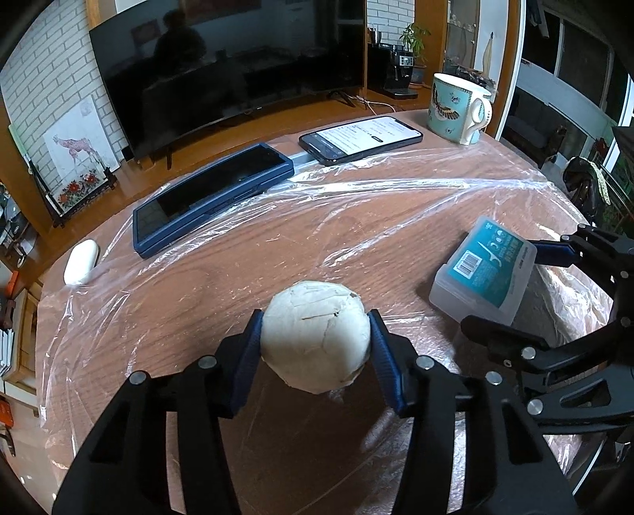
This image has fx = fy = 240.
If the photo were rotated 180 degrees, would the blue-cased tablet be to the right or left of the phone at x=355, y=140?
Right
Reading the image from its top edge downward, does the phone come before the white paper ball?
Yes
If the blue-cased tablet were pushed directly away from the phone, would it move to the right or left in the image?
Left
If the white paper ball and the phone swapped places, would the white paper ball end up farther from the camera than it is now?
Yes
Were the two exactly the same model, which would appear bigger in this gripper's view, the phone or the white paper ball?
The white paper ball
